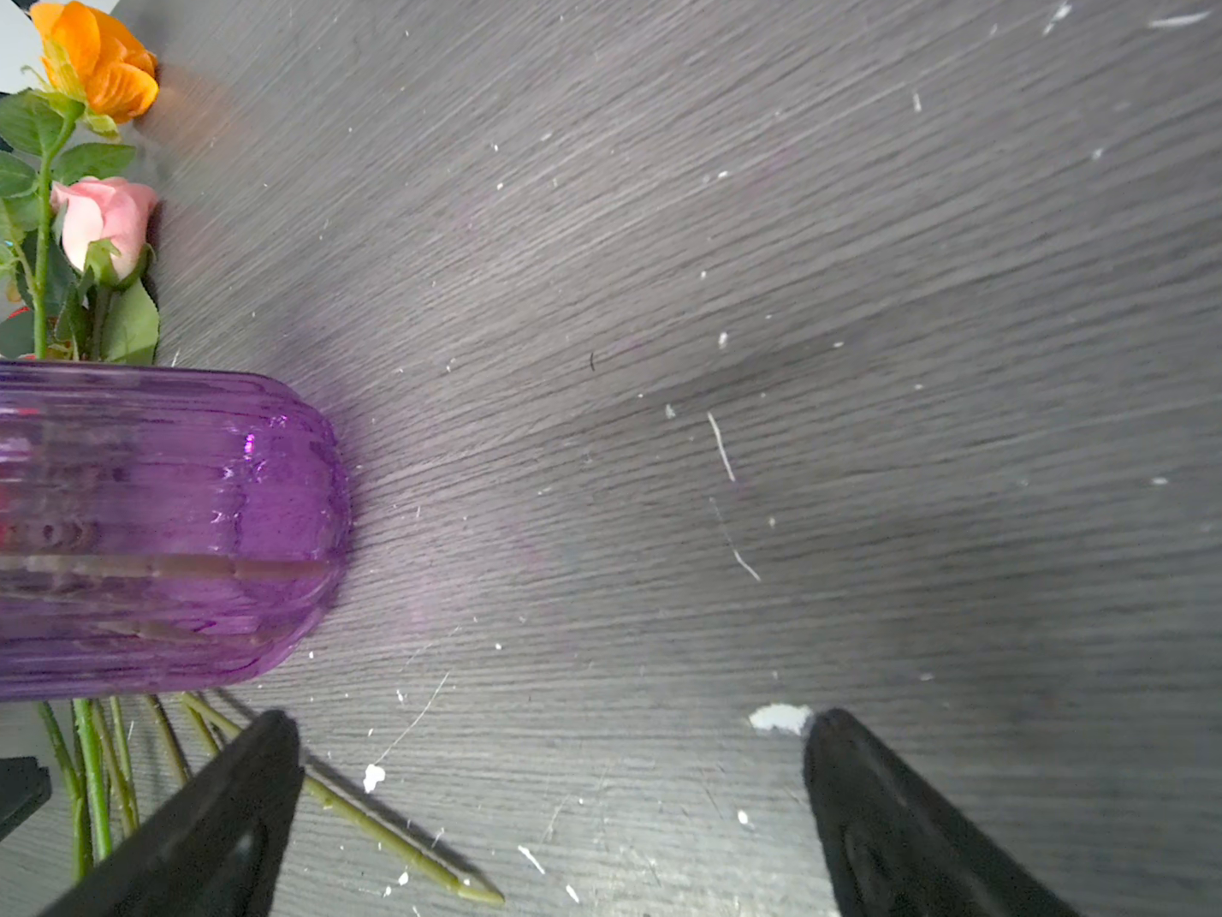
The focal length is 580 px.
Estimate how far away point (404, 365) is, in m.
0.210
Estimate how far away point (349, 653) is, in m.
0.204
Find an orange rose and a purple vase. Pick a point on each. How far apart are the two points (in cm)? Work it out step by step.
Orange rose: pixel (99, 66), depth ≈ 36.2 cm
Purple vase: pixel (42, 529), depth ≈ 15.3 cm
Offset across the image ≈ 27.8 cm
Depth offset = 36.2 - 15.3 = 20.9 cm
Straight-line distance = sqrt(offset across the image^2 + depth offset^2) = sqrt(27.8^2 + 20.9^2) = 34.8 cm
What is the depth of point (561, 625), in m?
0.158
